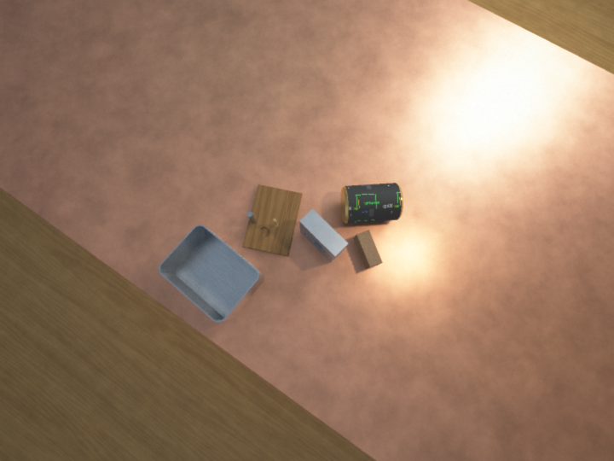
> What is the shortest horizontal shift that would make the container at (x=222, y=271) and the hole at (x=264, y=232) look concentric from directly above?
123 millimeters
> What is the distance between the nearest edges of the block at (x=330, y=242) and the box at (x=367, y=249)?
31 millimeters
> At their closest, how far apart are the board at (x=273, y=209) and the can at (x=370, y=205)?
80 millimeters
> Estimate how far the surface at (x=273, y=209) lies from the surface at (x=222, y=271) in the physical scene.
160 millimeters
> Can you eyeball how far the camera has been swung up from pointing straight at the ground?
13°
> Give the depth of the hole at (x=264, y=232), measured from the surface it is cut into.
4 millimeters
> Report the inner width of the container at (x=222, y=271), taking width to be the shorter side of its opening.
109 millimeters
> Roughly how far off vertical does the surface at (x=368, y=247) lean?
90°
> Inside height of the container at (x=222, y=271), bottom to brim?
68 millimeters
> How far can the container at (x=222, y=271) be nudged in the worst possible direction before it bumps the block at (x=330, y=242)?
113 millimeters
